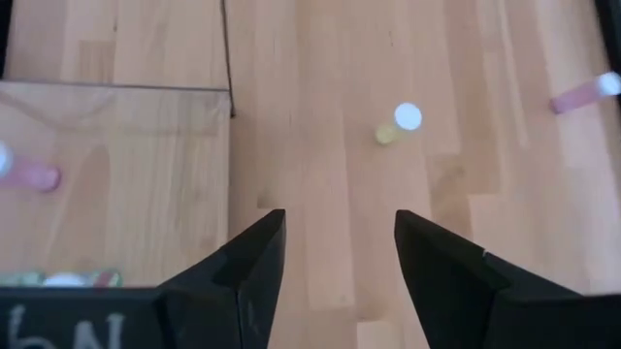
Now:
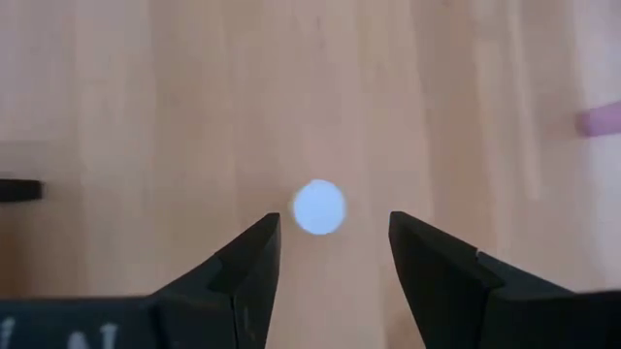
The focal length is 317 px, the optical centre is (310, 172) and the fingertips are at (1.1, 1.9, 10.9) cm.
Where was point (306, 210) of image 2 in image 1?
[401, 115]
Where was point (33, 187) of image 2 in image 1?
[234, 110]
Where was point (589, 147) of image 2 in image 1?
[558, 120]
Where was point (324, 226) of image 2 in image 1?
[413, 123]
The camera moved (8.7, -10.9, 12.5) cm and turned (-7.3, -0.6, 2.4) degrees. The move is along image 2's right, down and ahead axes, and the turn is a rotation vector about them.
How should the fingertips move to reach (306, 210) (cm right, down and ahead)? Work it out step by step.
Same point in image 1: (401, 115)
Lens distortion: small
With the camera's turn undone = (401, 115) rotated by (7.3, 0.6, -2.4) degrees = (404, 68)
Disparity in y = 68 - 210 = -142 px
Pixels from centre = 68 - 172 = -104 px
Depth = (focal length * move down - pixels from centre * move ahead) / disparity = (317 * (-10.9) - (-104) * 12.5) / (-142) = (-3455.3 - (-1300)) / (-142) = -2155.3 / (-142) = 15.2 cm
Right of the camera = (x - centre x) * depth / focal length = (306 - 310) * 15.2 / 317 = -0.2 cm
Down from the camera = (y - centre y) * depth / focal length = (210 - 172) * 15.2 / 317 = 1.8 cm
From the fingertips = (right, down, depth) - fingertips = (-0.2, 1.8, 15.2) - (1.1, 1.9, 10.9) = (-1.3, -0.1, 4.3) cm
Between the fingers? no
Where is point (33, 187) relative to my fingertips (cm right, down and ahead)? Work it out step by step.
Same point in image 1: (234, 110)
Lens distortion: small
With the camera's turn undone = (234, 110) rotated by (7.3, 0.6, -2.4) degrees = (232, 70)
Disparity in x = 232 - 33 = 199 px
Pixels from centre = 232 - 310 = -78 px
Depth = (focal length * move right - pixels from centre * move ahead) / disparity = (317 * 8.7 - (-78) * 12.5) / 199 = (2757.9 - (-975)) / 199 = 3732.9 / 199 = 18.8 cm
Right of the camera ≈ -16.7 cm
Down from the camera ≈ 0.9 cm
From the fingertips = (right, down, depth) - fingertips = (-16.7, 0.9, 18.8) - (1.1, 1.9, 10.9) = (-17.8, -1.0, 7.9) cm
Between the fingers? no
